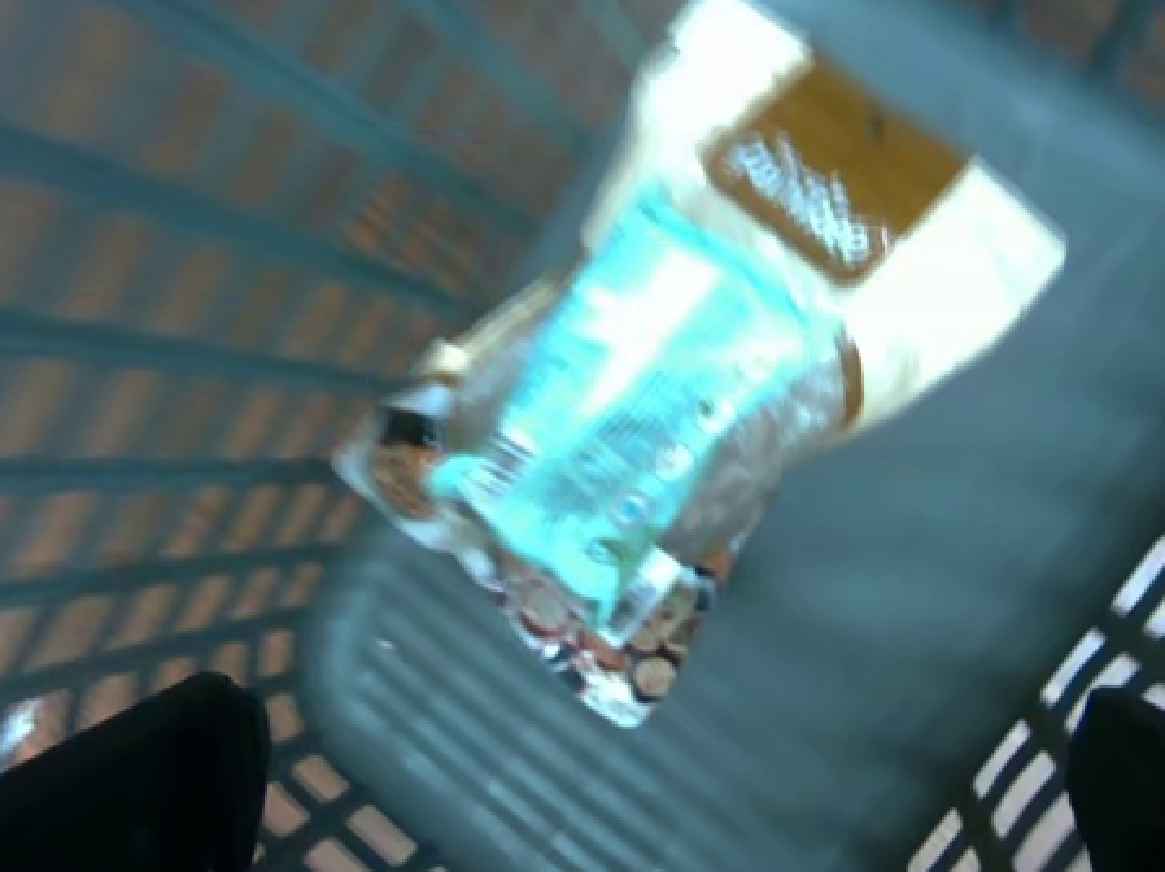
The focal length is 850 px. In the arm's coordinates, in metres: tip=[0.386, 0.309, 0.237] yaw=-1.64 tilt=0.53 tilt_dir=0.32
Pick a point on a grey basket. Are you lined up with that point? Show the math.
Grey basket: pixel (203, 167)
Where the gripper would land: (783, 536)
Gap right in the image ≈ -0.116 m
Gap up in the image ≈ 0.091 m
Image right, in the arm's axes = (cos(yaw), sin(yaw)) = (cos(-1.64), sin(-1.64)) = (-0.069, -0.998)
Image up, in the arm's axes = (-sin(yaw), cos(yaw)) = (0.998, -0.069)
Move = gap right × image right + gap up × image up = -0.116 × (-0.069, -0.998) + 0.091 × (0.998, -0.069) = (0.099, 0.109) m
New position = tip + move = (0.386, 0.309) + (0.099, 0.109) = (0.485, 0.418) m
Distance to move = √(0.099² + 0.109²) = 0.147 m
Lined up (within 0.02 m)? 0.147 ≥ 0.02, so no
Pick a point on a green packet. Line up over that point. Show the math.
Green packet: pixel (683, 336)
Where the gripper would land: (783, 536)
Gap right in the image ≈ -0.027 m
Gap up in the image ≈ 0.064 m
Image right, in the arm's axes = (cos(yaw), sin(yaw)) = (cos(-1.64), sin(-1.64)) = (-0.069, -0.998)
Image up, in the arm's axes = (-sin(yaw), cos(yaw)) = (0.998, -0.069)
Move = gap right × image right + gap up × image up = -0.027 × (-0.069, -0.998) + 0.064 × (0.998, -0.069) = (0.066, 0.023) m
New position = tip + move = (0.386, 0.309) + (0.066, 0.023) = (0.452, 0.332) m
Distance to move = √(0.066² + 0.023²) = 0.070 m
Lined up before the move (within 0.02 m)? 0.070 ≥ 0.02, so no
